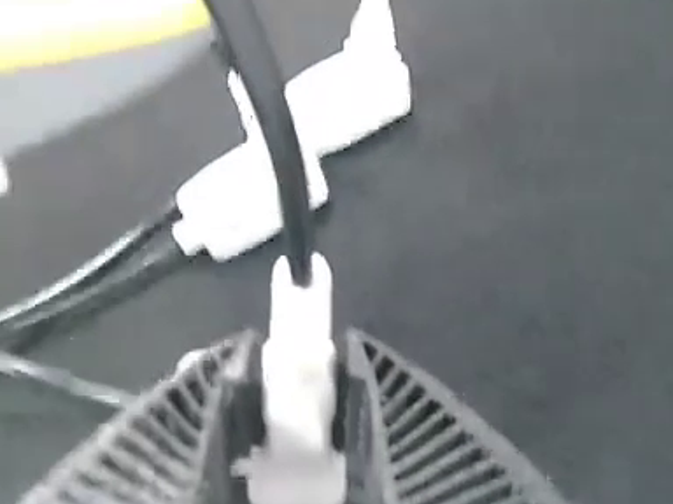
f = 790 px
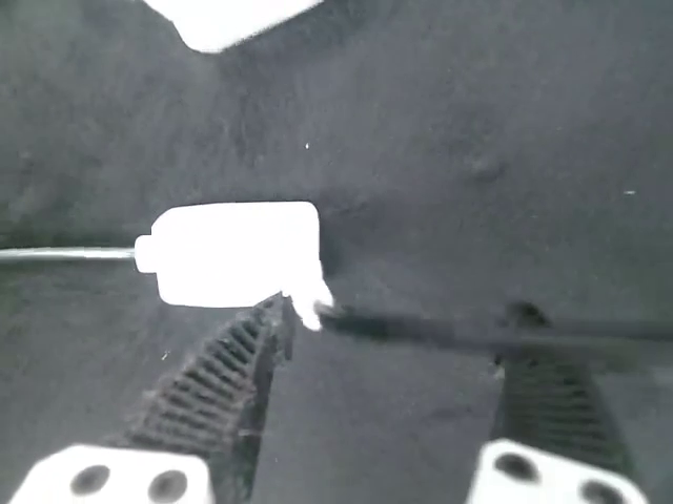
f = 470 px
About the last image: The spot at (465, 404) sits 18 cm from the camera.
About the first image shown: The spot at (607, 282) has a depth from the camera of 24 cm.
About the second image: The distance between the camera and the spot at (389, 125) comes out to 14 cm.
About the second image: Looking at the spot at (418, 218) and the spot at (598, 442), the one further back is the spot at (418, 218).
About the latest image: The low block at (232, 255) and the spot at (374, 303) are 5 cm apart.
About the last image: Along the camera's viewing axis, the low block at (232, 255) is 15 cm out.
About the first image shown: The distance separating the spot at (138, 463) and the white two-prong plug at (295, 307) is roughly 3 cm.
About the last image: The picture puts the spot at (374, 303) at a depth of 17 cm.
